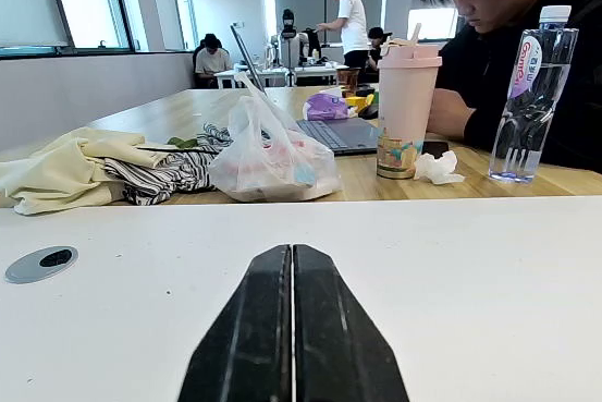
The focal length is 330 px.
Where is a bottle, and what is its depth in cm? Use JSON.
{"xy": [544, 55], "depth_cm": 41.4}
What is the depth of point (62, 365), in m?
0.217
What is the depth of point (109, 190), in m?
0.462
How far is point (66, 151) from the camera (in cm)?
42.4
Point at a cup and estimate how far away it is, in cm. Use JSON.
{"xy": [408, 68], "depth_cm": 45.5}
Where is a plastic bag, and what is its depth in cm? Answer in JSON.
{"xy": [273, 161], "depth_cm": 45.3}
